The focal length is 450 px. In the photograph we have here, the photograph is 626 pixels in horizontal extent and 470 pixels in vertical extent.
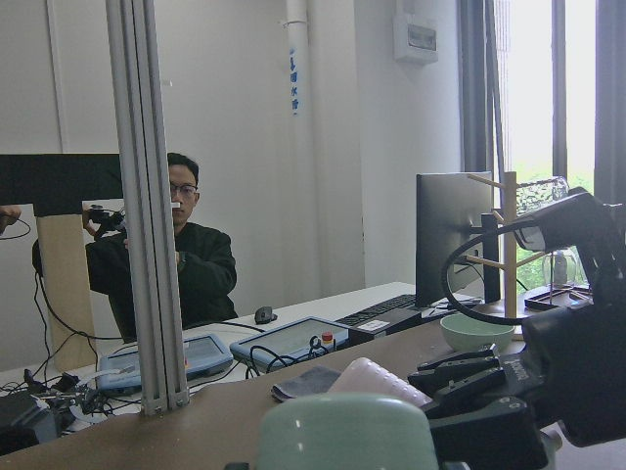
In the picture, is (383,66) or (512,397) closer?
(512,397)

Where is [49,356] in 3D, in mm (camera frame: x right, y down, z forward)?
(-667, 301, 1146)

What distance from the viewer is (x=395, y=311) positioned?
129.6cm

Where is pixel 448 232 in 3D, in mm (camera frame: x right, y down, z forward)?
(349, -13, 1178)

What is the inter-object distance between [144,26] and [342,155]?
6.508 ft

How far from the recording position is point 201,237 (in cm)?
173.1

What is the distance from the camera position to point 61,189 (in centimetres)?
112.9

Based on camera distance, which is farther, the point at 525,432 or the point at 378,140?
the point at 378,140

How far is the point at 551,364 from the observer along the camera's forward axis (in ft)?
0.859

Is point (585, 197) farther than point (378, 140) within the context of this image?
No

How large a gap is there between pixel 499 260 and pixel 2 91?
2.301 metres

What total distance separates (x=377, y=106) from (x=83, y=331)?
1963 mm

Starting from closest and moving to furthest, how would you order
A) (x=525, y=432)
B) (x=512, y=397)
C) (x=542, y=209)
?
(x=525, y=432) < (x=512, y=397) < (x=542, y=209)

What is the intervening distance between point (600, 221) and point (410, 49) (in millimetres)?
2625

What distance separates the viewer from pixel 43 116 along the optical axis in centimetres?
223.6

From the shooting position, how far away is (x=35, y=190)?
1.097 meters

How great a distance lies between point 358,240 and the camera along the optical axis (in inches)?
101.19

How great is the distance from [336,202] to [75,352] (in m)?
1.742

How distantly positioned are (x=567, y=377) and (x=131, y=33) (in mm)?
669

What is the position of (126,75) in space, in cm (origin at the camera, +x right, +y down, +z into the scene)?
(-26.5, -23.0, 64.6)

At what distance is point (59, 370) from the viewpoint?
1144 millimetres

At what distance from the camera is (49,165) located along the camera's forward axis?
1110 mm

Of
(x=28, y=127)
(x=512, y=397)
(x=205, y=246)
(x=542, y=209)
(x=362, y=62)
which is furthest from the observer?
(x=362, y=62)
